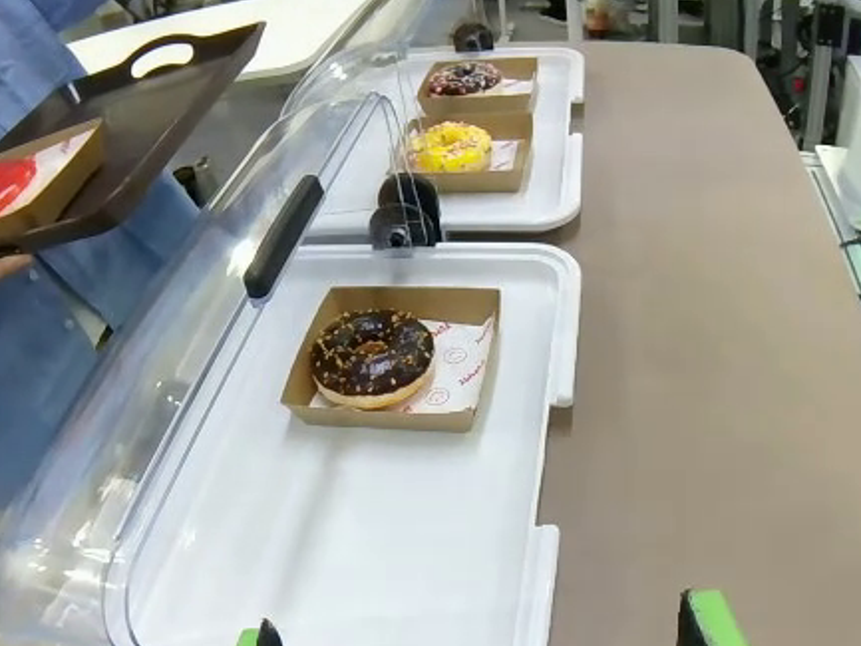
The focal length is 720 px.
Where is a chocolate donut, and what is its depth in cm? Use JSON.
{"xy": [374, 354], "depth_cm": 52.6}
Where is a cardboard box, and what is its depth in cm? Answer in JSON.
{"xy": [454, 305], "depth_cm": 56.5}
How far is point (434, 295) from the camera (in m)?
0.56
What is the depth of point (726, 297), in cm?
56.1
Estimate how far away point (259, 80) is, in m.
1.15
